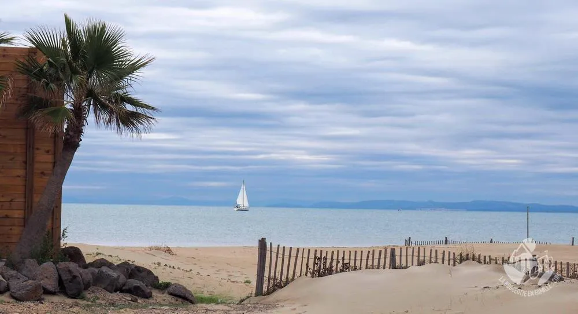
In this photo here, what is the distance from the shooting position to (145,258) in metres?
22.0

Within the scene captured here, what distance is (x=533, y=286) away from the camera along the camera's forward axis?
1173cm

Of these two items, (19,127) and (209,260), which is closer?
(19,127)

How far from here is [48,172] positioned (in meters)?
15.3

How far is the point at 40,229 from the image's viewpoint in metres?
14.4

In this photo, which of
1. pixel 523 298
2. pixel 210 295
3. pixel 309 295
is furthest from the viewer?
pixel 210 295

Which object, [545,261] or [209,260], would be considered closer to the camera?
[545,261]

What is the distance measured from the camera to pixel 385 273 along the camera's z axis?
47.7 ft

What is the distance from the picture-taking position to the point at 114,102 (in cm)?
1478

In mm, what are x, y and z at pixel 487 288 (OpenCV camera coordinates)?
(3829, 2536, 12211)

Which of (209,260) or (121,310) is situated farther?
(209,260)

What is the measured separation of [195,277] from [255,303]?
5805mm

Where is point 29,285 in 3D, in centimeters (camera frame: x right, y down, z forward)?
(-501, 247, 1223)

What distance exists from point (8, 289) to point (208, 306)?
398 cm

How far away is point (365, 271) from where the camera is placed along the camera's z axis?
588 inches

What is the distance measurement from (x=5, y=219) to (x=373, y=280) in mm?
8715

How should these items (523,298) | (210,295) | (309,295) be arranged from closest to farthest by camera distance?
(523,298)
(309,295)
(210,295)

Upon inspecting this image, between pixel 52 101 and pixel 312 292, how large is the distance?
295 inches

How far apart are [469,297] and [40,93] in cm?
1032

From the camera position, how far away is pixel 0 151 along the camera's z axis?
15031mm

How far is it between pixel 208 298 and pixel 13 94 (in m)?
6.85

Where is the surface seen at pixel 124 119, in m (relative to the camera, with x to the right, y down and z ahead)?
(-3.90, -0.90, 15.01)

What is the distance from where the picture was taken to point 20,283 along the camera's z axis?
40.4 feet
